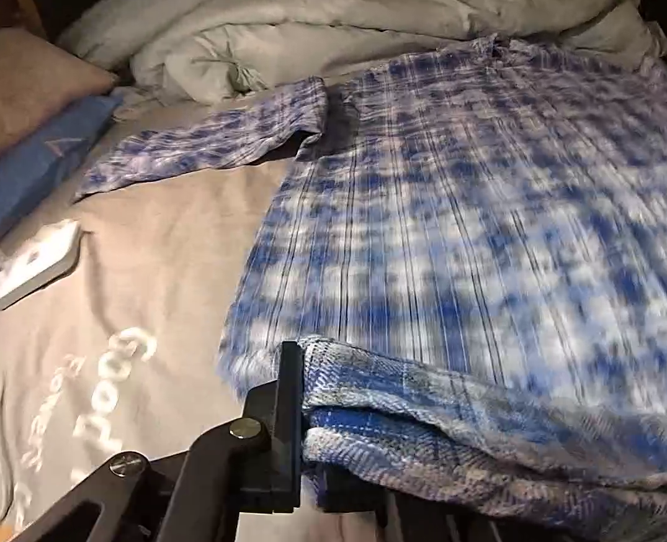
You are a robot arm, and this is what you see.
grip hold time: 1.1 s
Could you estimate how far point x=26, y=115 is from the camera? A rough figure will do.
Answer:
51 cm
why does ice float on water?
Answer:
Ice floats because it is less dense than liquid water.
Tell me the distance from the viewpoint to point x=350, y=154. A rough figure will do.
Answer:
39 cm
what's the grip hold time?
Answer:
The grip hold time is 1.1 s.
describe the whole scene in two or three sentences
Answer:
A checked long-sleeved shirt lies spread on a bed with one sleeve stretched out to the left, and a black gripper has hold of its near edge. Rumpled bedding is bunched up at the back, with pillow-like items at the upper left. A white object sits on the sheet at the left, and the sheet has pale lettering printed on it.
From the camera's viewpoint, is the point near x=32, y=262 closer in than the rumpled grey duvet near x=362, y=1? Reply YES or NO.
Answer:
YES
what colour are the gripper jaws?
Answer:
black
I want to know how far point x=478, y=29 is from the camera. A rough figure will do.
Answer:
55 cm
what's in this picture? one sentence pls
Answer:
A black gripper is holding the edge of a plaid shirt that's spread out on a bed.
